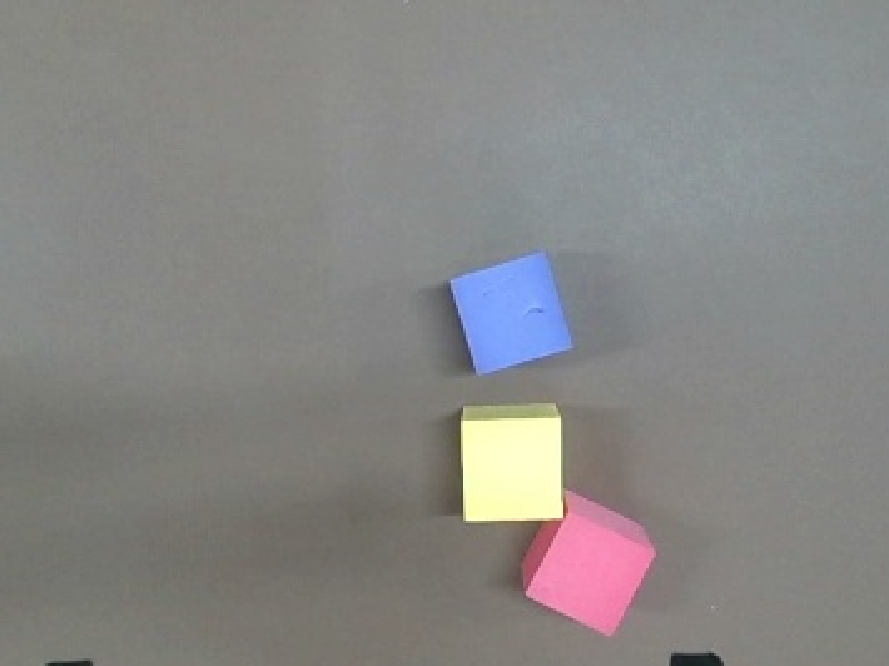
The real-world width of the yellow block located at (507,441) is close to 6 cm.
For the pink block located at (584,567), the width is 7 cm.
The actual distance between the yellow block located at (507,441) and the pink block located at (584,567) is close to 9 cm.
